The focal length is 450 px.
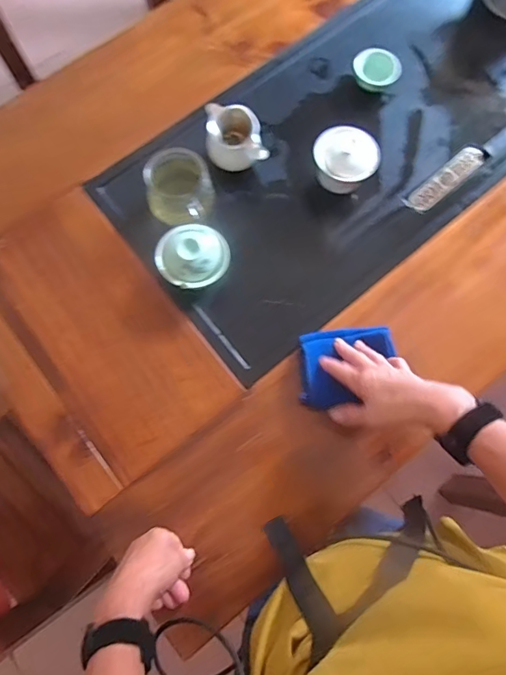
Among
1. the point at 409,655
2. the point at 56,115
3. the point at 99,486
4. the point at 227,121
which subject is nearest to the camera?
the point at 409,655

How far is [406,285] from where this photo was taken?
2.087ft

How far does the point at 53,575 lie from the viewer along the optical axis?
0.849m

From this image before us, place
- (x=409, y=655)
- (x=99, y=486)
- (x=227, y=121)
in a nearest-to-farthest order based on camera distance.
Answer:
(x=409, y=655) < (x=99, y=486) < (x=227, y=121)

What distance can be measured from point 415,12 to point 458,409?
2.253 ft

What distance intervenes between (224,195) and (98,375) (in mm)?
318

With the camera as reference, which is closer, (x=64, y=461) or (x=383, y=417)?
(x=383, y=417)

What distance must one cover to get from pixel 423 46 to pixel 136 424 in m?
0.754

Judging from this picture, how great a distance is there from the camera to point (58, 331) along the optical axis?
0.613 meters

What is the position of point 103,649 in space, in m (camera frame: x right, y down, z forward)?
(-0.124, 0.258, 0.376)

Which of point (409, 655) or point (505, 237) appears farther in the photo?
point (505, 237)

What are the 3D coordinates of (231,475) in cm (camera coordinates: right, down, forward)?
(-2.7, 17.9, 58.9)

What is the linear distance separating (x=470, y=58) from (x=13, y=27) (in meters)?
1.316

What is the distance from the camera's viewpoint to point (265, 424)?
60.0 centimetres

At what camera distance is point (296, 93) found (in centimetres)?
74.2

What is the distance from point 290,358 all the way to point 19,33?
1434mm

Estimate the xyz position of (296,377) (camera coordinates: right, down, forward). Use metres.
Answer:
(0.058, 0.053, 0.599)

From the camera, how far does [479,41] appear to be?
75.4 cm

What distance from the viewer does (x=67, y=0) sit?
4.356 ft

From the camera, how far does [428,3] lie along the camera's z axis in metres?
0.750

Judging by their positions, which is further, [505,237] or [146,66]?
[146,66]

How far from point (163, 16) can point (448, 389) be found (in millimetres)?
718

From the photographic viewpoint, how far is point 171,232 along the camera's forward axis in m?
0.591
